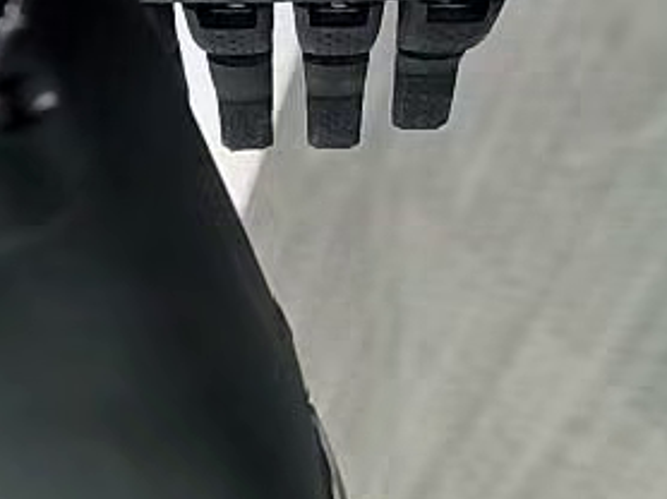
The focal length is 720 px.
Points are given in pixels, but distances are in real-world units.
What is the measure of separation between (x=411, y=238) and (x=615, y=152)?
345 mm

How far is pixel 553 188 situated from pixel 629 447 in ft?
0.969

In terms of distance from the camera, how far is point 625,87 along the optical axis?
0.800m

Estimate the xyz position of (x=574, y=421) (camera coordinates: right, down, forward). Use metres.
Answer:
(0.270, 0.194, 0.854)

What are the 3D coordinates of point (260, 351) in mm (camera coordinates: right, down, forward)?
(-6, 9, 62)

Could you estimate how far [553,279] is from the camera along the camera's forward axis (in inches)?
34.54

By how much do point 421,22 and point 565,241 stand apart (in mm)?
776

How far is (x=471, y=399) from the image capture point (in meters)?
0.983

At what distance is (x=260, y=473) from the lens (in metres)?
0.062

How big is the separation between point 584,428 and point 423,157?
0.422m

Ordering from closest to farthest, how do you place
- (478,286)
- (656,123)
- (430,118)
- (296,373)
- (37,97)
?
(37,97)
(296,373)
(430,118)
(656,123)
(478,286)

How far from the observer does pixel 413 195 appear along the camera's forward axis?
3.530 ft

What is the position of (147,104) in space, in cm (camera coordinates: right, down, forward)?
(-1.4, -1.1, 5.2)

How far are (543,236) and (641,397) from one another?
20.7 centimetres

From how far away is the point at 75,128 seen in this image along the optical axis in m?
0.047

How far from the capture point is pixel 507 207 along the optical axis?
3.058 ft

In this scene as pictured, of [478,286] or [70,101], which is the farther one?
[478,286]

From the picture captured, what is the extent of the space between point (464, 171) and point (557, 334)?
252 mm

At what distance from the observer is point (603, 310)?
2.703ft

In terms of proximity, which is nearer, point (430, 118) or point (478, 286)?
point (430, 118)

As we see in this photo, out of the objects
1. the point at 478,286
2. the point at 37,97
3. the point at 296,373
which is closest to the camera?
the point at 37,97

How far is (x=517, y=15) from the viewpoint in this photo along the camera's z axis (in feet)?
3.005
